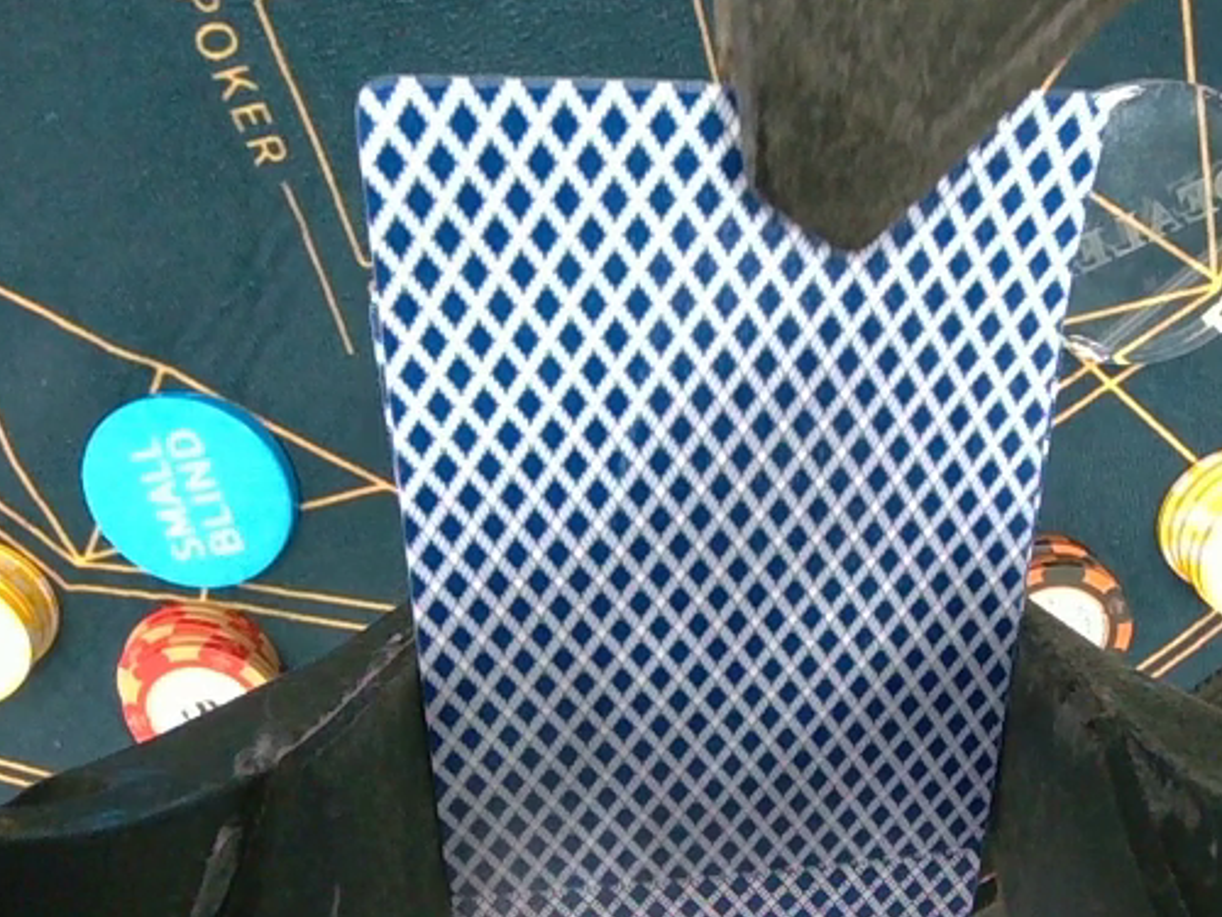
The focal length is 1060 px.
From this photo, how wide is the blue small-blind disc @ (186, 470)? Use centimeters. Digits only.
5.0
